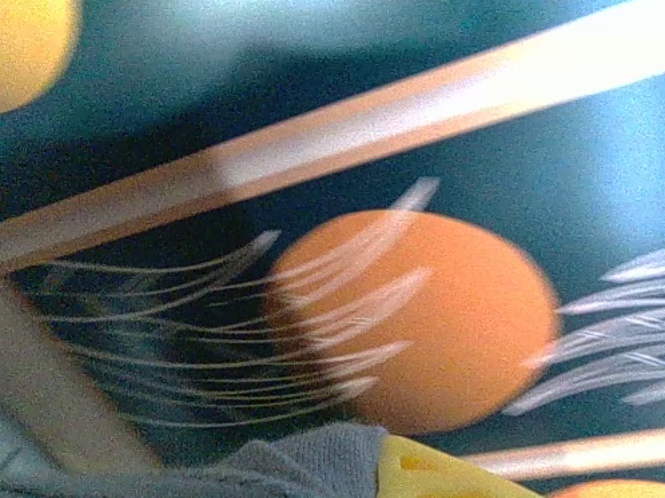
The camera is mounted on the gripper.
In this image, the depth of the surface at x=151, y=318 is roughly 17.9 in.
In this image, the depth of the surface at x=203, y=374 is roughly 18.9 in.
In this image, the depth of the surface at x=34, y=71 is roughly 13.9 in.
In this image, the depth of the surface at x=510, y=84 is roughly 12.3 in.
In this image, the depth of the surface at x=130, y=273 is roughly 16.9 in.
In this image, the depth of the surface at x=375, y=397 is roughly 18.3 in.
